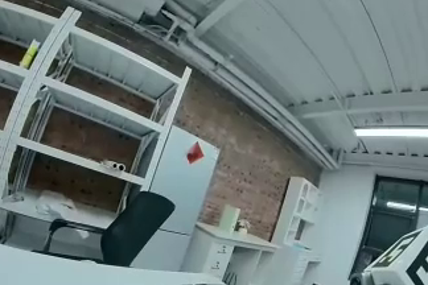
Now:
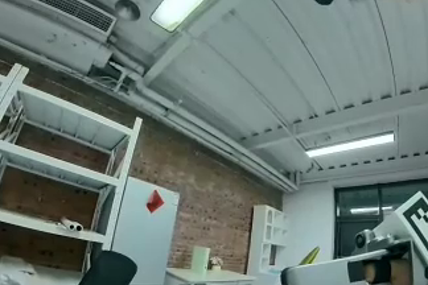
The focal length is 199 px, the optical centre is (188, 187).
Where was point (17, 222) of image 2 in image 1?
[62, 157]
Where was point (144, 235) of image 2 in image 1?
[180, 184]
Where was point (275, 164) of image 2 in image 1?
[320, 137]
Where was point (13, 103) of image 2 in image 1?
[64, 46]
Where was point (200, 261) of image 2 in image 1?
[228, 221]
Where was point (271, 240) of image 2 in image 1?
[301, 215]
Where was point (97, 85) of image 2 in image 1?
[147, 33]
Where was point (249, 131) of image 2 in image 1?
[298, 98]
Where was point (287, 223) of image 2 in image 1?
[320, 201]
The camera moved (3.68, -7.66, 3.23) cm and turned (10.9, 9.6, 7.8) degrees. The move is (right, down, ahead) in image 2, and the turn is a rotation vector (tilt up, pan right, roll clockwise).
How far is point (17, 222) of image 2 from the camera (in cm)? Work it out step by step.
Same point in image 1: (62, 157)
Lens distortion: too large to triangulate
Depth: about 101.1 cm
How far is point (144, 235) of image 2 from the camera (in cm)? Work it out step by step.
Same point in image 1: (180, 184)
Lens distortion: small
Without the rotation = (180, 184) rotated by (-10.9, -9.6, -7.8) degrees = (148, 226)
Shift in y = 226 - 235 = -9 px, too small to triangulate
Depth: about 156.9 cm
